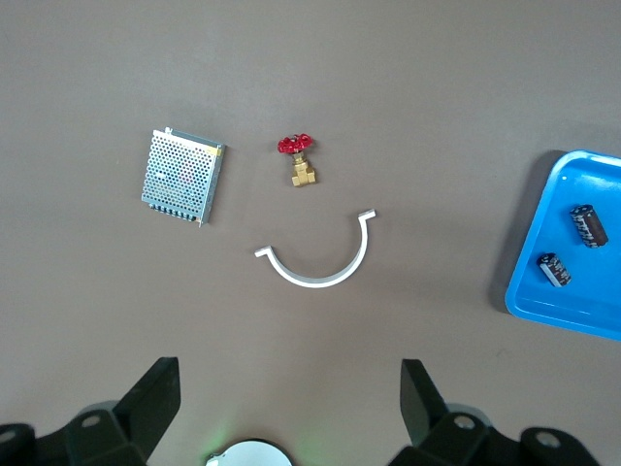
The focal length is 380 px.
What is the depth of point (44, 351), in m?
0.687
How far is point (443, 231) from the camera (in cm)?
59.4
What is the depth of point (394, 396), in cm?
66.3
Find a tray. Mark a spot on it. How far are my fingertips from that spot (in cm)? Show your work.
Where the fingertips would meet: pixel (290, 379), depth ≈ 16.4 cm
Tray: pixel (544, 291), depth ≈ 60.3 cm
Forward = object depth - fingertip depth = 60.3 - 16.4 = 43.9 cm
Right of the fingertips ≈ 38.4 cm
Down from the fingertips ≈ 2.6 cm
Total distance = √(forward² + right² + down²) = √(43.9² + 38.4² + 2.6²) = 58.4 cm
